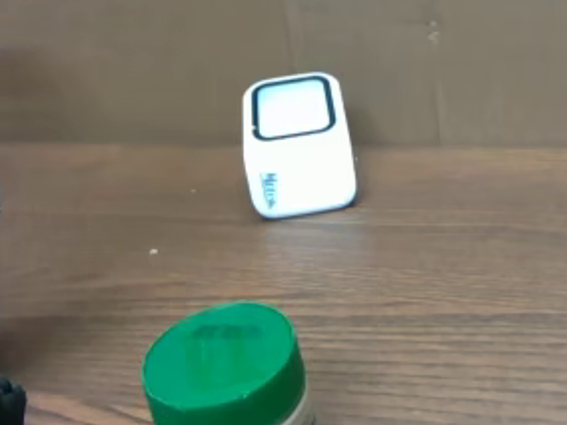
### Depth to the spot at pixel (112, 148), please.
The z-distance from the camera to the spot at pixel (112, 148) is 31.8 inches.

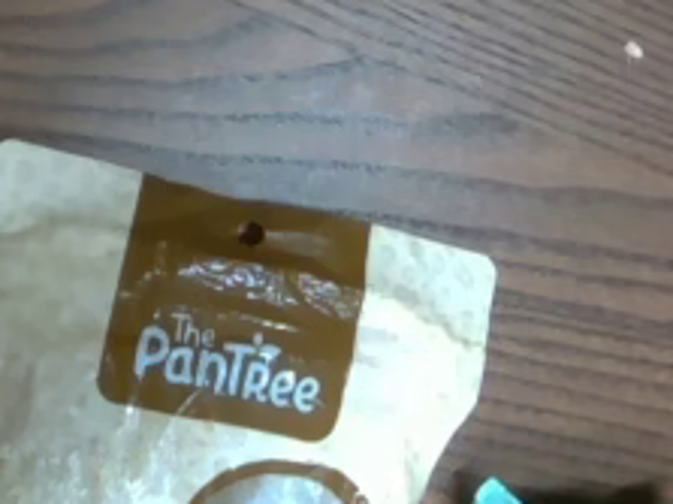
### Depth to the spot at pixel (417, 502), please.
The z-distance from the camera to the spot at pixel (417, 502) is 12.6 inches.

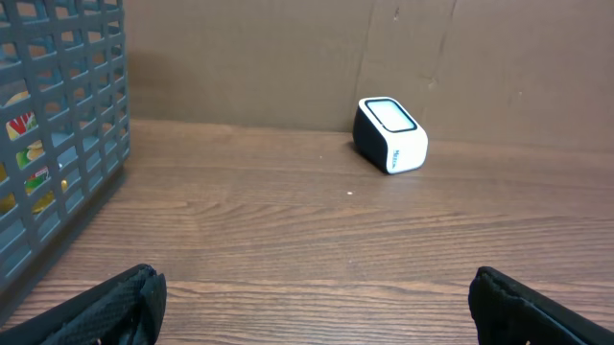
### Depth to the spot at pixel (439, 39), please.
The z-distance from the camera to the spot at pixel (439, 39) is 22.2 inches.

